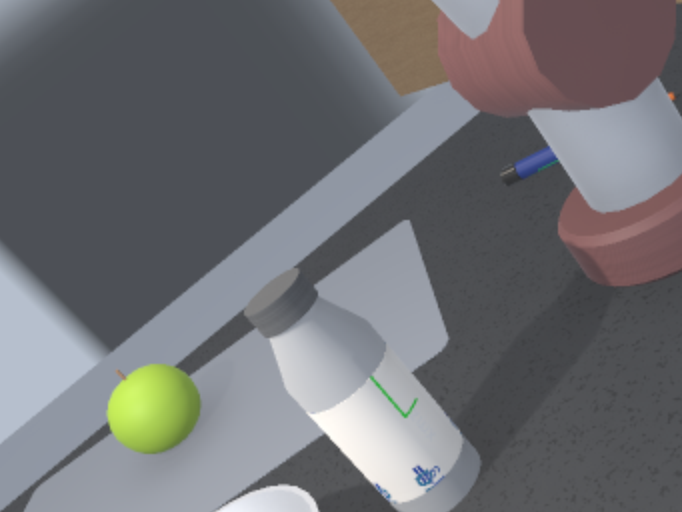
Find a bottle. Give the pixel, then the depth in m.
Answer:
[365, 399], 0.364 m

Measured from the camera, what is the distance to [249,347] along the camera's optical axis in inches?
30.17

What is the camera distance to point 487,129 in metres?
0.83

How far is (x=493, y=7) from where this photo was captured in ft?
1.26

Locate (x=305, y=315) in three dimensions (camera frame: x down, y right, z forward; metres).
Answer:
(0.025, -0.015, 0.363)

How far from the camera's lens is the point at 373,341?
1.217 ft

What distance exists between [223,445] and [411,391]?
0.28m

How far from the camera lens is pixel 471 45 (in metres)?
0.41

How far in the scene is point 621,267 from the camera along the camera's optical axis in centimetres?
41.9

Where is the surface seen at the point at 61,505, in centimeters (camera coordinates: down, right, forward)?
(21.2, -23.6, 75.6)

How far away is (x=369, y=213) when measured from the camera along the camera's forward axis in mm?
863

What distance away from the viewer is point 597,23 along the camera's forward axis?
37.4cm
